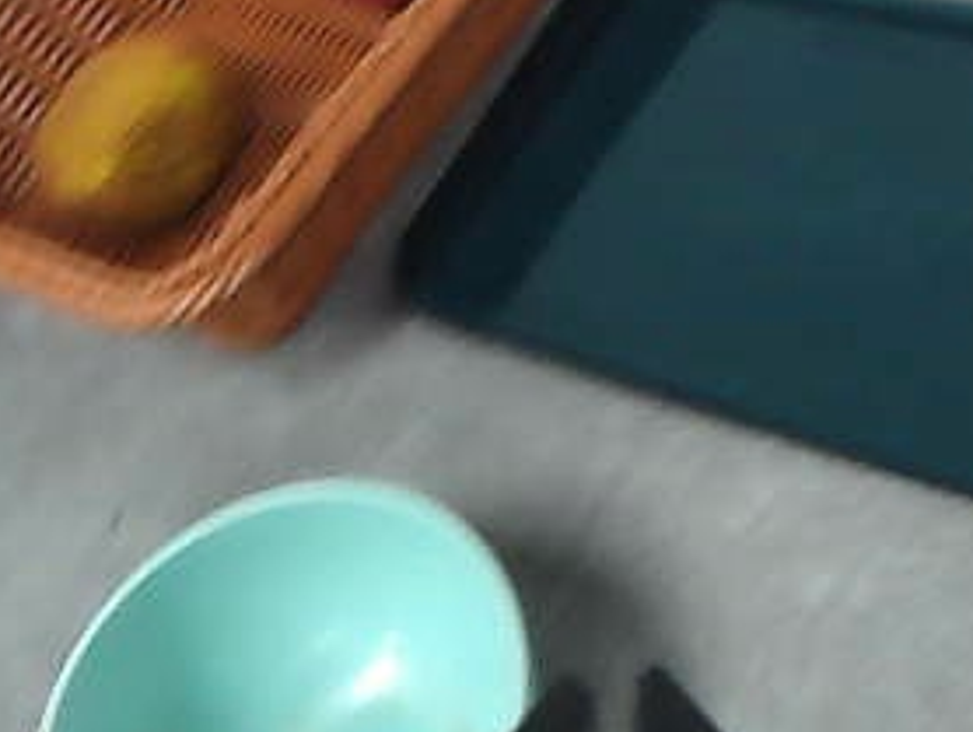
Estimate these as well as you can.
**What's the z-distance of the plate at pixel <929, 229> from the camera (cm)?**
45.0 cm

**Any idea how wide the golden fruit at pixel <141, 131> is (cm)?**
7.6 cm

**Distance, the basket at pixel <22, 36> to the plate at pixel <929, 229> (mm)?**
336 mm

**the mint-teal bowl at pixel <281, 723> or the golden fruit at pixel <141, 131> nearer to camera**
The mint-teal bowl

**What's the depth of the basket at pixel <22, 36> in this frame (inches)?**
22.6 in

